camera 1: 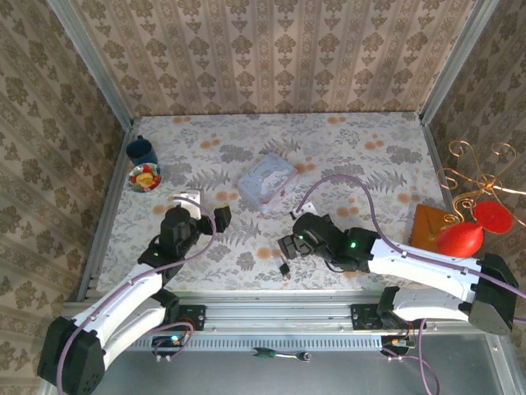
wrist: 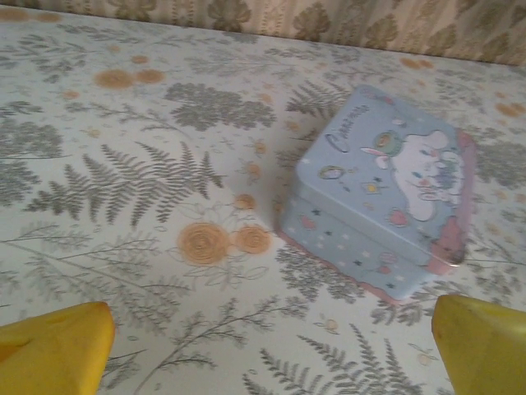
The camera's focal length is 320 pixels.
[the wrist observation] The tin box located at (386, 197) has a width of 12.7 centimeters.
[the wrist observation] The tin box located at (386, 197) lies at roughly 22.8 centimeters from the camera.
